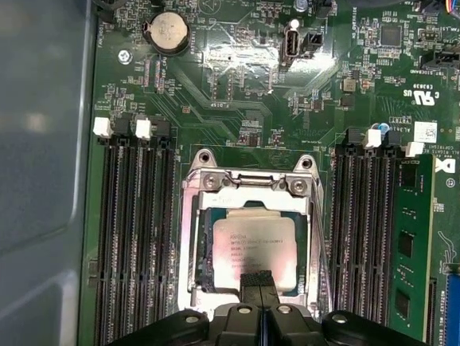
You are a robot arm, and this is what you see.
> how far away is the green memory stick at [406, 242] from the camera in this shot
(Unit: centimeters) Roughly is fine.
16 cm
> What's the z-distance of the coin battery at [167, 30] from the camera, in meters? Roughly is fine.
0.17 m
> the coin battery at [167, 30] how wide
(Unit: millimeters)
22 mm
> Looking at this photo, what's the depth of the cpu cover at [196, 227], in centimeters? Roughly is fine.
17 cm
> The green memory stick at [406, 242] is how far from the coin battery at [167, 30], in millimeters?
163 mm
